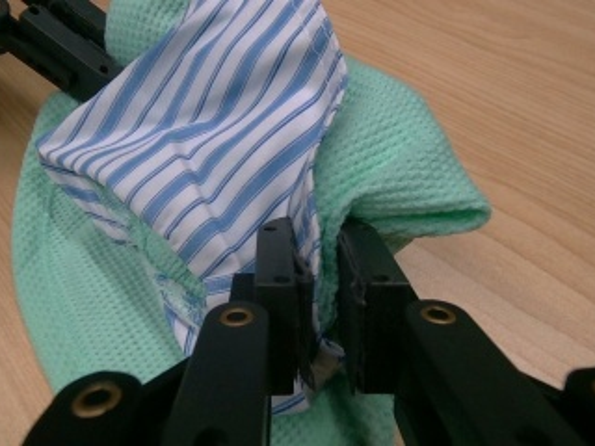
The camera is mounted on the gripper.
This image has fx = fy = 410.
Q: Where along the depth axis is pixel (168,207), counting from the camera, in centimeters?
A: 10.2 centimeters.
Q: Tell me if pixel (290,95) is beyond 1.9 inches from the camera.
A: Yep.
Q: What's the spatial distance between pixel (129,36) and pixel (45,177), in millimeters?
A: 73 millimeters.
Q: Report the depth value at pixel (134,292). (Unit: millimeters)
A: 127 millimeters.
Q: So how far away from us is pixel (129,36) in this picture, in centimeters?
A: 12.8 centimeters.
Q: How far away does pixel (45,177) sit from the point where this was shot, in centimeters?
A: 16.2 centimeters.
